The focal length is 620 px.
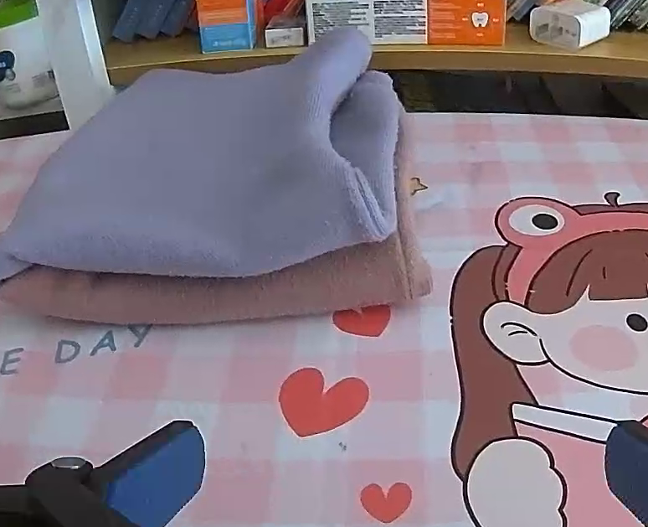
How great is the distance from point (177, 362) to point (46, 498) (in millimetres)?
177

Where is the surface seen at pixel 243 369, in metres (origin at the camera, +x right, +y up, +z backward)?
(-0.033, -0.042, -0.247)

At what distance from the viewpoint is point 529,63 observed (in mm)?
410

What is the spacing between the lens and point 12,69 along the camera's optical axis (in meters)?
0.508

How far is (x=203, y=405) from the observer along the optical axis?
232mm

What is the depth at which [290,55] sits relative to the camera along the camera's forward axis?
43.6 cm

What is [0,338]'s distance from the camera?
27.7 cm

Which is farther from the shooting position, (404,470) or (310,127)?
(310,127)

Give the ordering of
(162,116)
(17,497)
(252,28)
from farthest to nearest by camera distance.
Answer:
(252,28) → (162,116) → (17,497)

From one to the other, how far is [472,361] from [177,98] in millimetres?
238

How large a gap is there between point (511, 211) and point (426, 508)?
178 mm

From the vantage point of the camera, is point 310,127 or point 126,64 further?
point 126,64

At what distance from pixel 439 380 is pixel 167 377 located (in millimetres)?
109

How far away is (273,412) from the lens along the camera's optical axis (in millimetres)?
227

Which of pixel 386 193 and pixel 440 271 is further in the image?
pixel 440 271

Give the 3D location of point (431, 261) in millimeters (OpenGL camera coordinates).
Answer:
(50, 1, -288)

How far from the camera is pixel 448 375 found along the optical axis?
9.10 inches

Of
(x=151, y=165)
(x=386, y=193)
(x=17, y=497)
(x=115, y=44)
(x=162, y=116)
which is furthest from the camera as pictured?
(x=115, y=44)

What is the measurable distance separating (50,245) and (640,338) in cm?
24.7

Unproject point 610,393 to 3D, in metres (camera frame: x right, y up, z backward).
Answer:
(0.106, -0.049, -0.212)

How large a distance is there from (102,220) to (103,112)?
13.1 centimetres

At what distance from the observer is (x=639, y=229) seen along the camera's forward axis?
11.46 inches

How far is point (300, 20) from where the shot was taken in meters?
0.447
